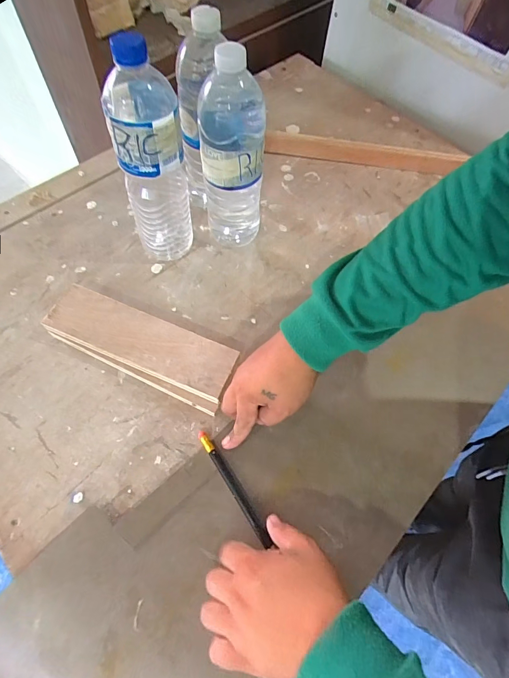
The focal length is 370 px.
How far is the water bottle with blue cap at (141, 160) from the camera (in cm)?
45.8
